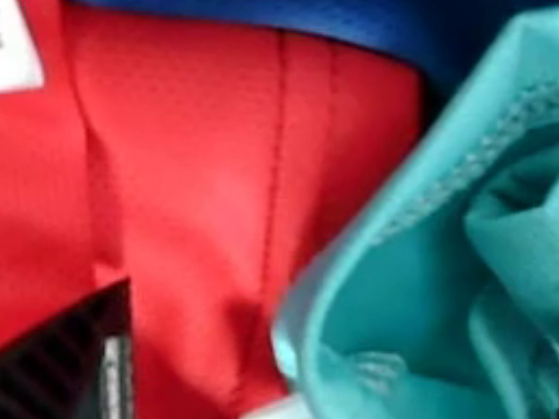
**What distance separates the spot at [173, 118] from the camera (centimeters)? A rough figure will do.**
11 cm.

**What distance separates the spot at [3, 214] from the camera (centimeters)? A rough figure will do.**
11 cm.

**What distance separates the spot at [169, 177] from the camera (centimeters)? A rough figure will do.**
11 cm.

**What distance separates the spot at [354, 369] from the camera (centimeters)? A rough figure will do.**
12 cm.

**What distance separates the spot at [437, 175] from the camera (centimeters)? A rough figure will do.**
11 cm.

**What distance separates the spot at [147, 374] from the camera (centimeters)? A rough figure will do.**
13 cm.

